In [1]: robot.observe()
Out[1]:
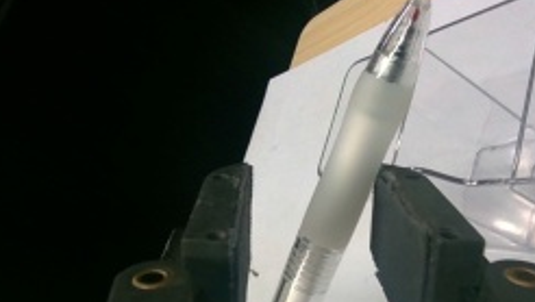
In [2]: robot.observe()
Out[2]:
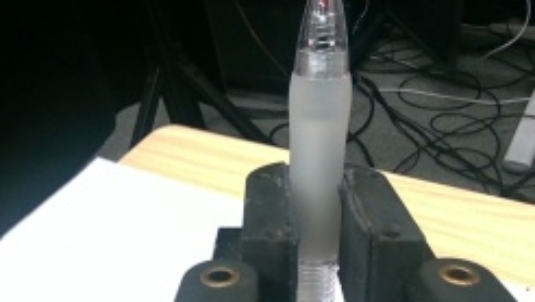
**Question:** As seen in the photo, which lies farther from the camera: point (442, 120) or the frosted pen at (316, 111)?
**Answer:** point (442, 120)

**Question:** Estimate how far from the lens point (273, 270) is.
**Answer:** 0.08 m

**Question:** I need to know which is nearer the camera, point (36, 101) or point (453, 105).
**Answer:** point (36, 101)

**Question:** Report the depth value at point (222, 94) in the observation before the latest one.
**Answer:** 1.29 m

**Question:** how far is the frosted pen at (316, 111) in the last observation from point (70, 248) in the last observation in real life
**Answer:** 0.35 m

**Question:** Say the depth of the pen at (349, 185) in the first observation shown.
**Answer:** 0.10 m

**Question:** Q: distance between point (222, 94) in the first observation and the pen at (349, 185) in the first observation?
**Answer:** 1.21 m

